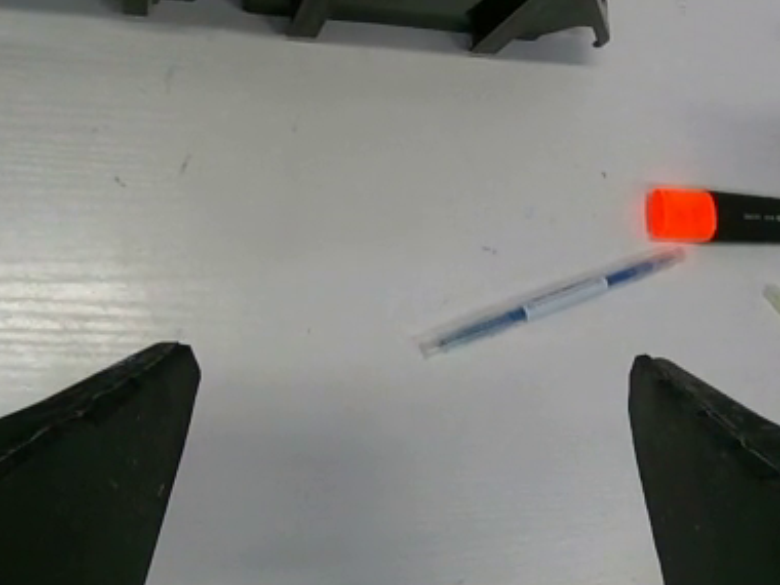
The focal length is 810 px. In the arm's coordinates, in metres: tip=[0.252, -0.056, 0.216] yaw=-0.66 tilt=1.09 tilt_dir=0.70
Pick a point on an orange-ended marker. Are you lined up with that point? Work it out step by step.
Orange-ended marker: at (678, 214)
Spot straight below the gripper: (244, 391)
Error right in the image ≈ 0.210 m
Error up in the image ≈ 0.093 m
Image right, in the arm's axes = (cos(yaw), sin(yaw)) = (cos(-0.66), sin(-0.66)) = (0.790, -0.613)
Image up, in the arm's axes = (-sin(yaw), cos(yaw)) = (0.613, 0.790)
Move = error right × image right + error up × image up = 0.210 × (0.790, -0.613) + 0.093 × (0.613, 0.790) = (0.223, -0.055) m
Target = tip + move = (0.252, -0.056) + (0.223, -0.055) = (0.475, -0.111) m
Distance to move = √(0.223² + (-0.055)²) = 0.230 m
Lined up (within 0.02 m)? 0.230 ≥ 0.02, so no
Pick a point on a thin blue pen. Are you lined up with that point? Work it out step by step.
Thin blue pen: at (600, 282)
Spot straight below the gripper: (244, 391)
Error right in the image ≈ 0.172 m
Error up in the image ≈ 0.057 m
Image right, in the arm's axes = (cos(yaw), sin(yaw)) = (cos(-0.66), sin(-0.66)) = (0.790, -0.613)
Image up, in the arm's axes = (-sin(yaw), cos(yaw)) = (0.613, 0.790)
Move = error right × image right + error up × image up = 0.172 × (0.790, -0.613) + 0.057 × (0.613, 0.790) = (0.171, -0.060) m
Target = tip + move = (0.252, -0.056) + (0.171, -0.060) = (0.423, -0.116) m
Distance to move = √(0.171² + (-0.060)²) = 0.181 m
Lined up (within 0.02 m)? 0.181 ≥ 0.02, so no
